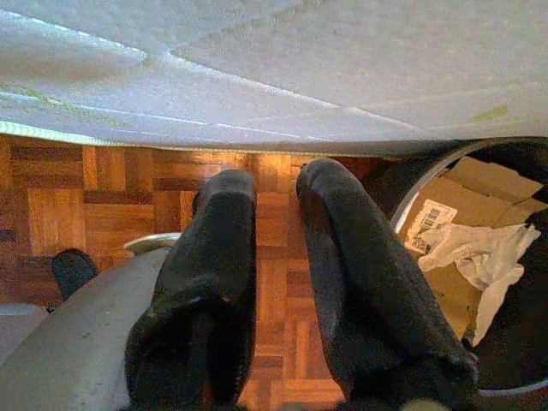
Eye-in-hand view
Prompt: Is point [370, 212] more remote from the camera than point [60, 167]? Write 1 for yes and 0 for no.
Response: 0

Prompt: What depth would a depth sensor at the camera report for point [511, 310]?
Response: Approximately 46.7 cm.

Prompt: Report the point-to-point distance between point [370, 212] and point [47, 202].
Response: Approximately 71.7 cm.

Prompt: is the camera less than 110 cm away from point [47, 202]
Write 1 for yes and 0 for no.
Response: 1

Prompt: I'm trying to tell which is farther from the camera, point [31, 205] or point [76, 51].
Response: Point [31, 205].

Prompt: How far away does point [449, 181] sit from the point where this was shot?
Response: Approximately 44.0 cm.

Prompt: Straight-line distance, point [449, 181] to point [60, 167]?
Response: Approximately 64.2 cm.

